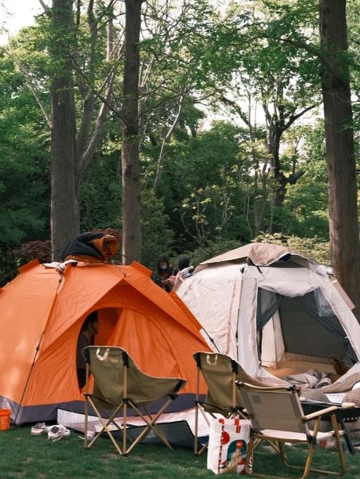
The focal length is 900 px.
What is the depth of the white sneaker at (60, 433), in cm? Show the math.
Opposite edges: (47, 433), (70, 433)
Real size parallel to the image plane: about 22.3 cm
Size in pixels = 70 - 47 = 23 px
Depth = focal length * real size / size in pixels = 900 * 22.3 / 23 = 872.6 cm
